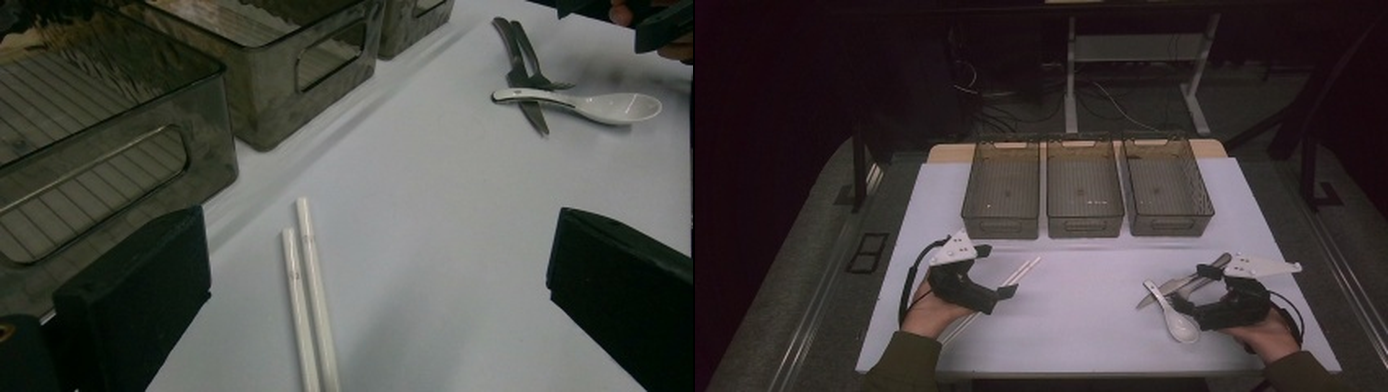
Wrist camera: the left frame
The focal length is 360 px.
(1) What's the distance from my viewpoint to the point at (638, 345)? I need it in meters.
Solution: 0.067 meters
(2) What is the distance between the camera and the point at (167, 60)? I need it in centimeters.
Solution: 21.0 centimeters
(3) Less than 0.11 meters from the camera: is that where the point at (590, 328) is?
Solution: Yes
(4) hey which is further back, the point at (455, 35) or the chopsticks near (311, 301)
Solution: The point at (455, 35)
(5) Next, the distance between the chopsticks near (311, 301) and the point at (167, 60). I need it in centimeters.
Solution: 16.4 centimeters
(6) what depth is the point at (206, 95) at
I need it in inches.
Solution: 7.0 inches
